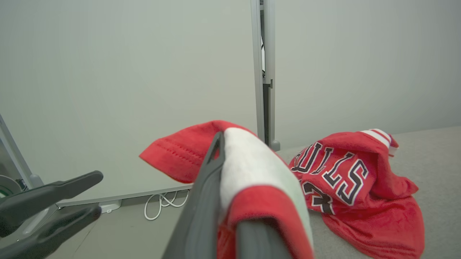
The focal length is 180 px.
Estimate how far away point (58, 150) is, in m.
0.68
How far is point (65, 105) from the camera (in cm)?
62.3
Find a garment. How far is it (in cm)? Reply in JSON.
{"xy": [354, 190], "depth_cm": 21.6}
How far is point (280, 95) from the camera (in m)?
0.69
